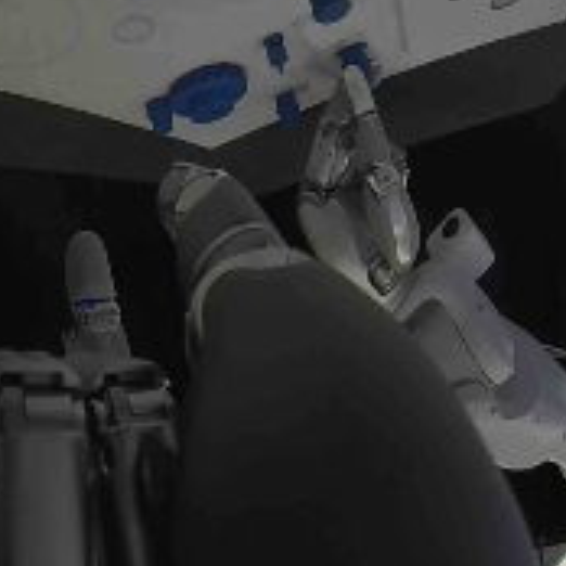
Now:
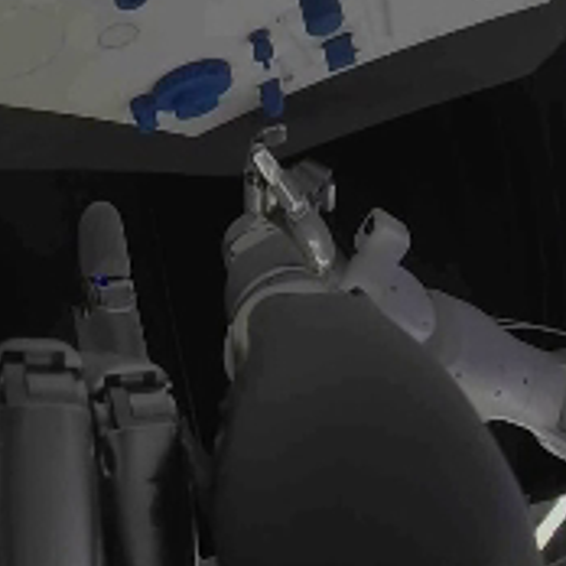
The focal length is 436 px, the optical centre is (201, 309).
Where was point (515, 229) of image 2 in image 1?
[534, 263]
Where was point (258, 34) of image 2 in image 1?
[272, 38]
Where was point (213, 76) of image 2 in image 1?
[228, 80]
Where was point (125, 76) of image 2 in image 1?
[141, 74]
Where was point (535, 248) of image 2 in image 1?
[553, 284]
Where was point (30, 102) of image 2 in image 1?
[48, 95]
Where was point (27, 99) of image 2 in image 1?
[45, 91]
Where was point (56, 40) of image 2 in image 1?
[74, 29]
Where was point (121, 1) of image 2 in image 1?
out of view
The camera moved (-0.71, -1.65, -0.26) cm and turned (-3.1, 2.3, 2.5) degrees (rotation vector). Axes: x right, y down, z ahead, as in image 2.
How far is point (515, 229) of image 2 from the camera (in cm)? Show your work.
Same point in image 1: (534, 263)
Lens distortion: too large to triangulate
Estimated depth ≈ 106.8 cm
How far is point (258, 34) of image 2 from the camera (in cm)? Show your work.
Same point in image 1: (272, 38)
Lens distortion: too large to triangulate
Estimated depth ≈ 26.7 cm
